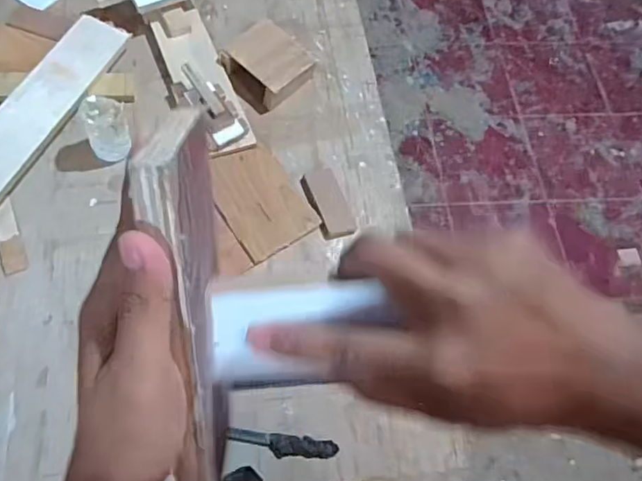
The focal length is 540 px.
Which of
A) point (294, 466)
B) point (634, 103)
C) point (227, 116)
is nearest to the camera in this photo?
point (294, 466)

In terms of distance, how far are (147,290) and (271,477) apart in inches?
24.16

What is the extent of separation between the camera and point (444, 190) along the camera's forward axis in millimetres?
1663

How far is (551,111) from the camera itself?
5.956ft

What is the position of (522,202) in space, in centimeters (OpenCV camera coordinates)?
(57.9, -11.9, 168.0)

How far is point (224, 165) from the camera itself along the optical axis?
2.872 feet

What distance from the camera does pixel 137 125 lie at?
0.914 meters

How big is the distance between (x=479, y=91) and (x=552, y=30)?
413 mm

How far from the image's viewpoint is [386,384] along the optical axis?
0.895 ft

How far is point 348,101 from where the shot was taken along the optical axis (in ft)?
3.269

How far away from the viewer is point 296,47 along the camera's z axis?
3.137 feet

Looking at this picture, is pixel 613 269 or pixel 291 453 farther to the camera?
pixel 613 269

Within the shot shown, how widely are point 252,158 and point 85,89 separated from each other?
1.009 feet

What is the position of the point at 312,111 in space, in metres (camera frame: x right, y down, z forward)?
(-0.021, -0.235, 0.974)

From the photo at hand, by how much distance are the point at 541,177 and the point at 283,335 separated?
162.0 centimetres

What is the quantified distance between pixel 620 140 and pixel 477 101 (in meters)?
0.458

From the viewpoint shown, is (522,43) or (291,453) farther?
(522,43)

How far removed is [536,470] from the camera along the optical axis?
1.490m

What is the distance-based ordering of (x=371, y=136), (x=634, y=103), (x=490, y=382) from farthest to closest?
(x=634, y=103)
(x=371, y=136)
(x=490, y=382)

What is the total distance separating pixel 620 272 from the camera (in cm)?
162.4

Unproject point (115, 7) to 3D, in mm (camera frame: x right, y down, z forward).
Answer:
(-399, -450, 979)

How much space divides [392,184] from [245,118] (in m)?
0.275
